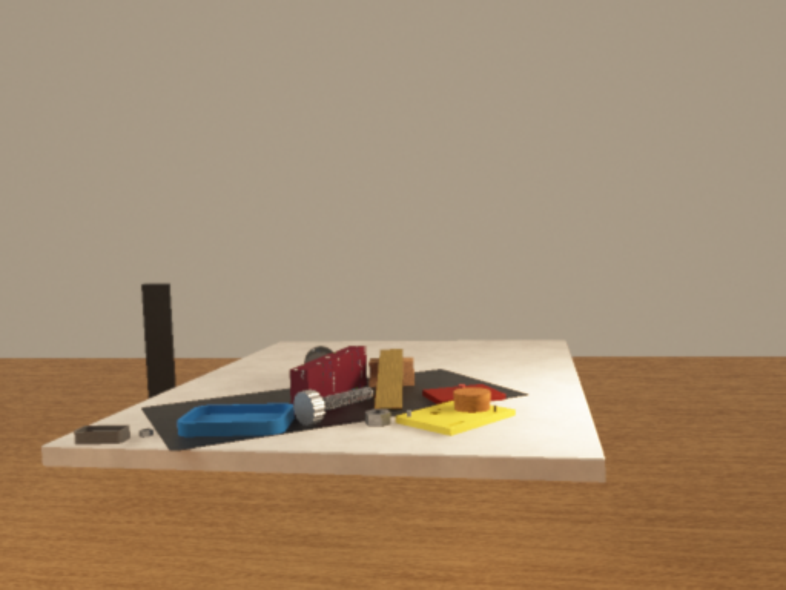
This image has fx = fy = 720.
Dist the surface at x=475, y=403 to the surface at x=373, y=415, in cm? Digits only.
14.2
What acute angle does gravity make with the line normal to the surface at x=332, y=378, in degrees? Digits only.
90
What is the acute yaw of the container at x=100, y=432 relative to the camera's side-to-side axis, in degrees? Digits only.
4
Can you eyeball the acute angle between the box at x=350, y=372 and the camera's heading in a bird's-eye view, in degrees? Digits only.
19
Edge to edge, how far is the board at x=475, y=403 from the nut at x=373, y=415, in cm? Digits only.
0.7
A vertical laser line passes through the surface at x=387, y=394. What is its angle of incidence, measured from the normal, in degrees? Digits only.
14
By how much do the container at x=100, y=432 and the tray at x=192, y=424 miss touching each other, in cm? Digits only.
6.2
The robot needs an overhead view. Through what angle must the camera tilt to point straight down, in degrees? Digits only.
85
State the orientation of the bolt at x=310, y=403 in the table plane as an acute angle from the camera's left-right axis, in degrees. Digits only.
45
